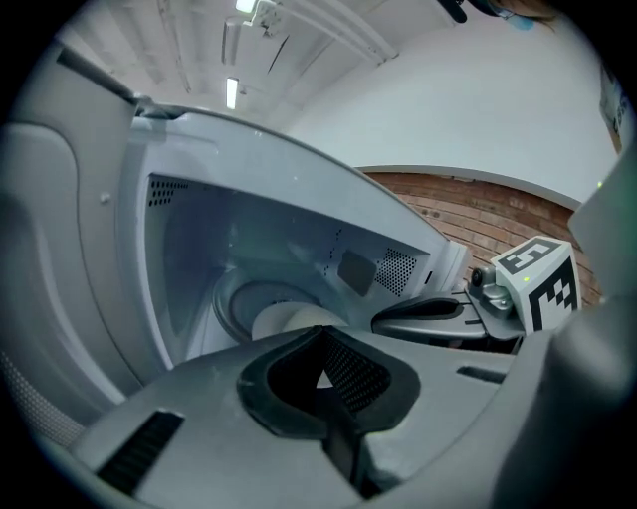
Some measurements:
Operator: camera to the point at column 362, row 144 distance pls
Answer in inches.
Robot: 40.8 inches.
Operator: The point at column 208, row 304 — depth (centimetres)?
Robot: 19.5 centimetres.
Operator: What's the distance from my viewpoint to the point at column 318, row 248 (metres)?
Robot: 0.416 metres.
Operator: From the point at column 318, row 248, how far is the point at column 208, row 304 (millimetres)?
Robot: 292 millimetres.
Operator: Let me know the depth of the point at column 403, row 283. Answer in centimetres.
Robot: 21.6 centimetres.
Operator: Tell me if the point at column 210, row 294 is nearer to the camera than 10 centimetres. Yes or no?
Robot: No.
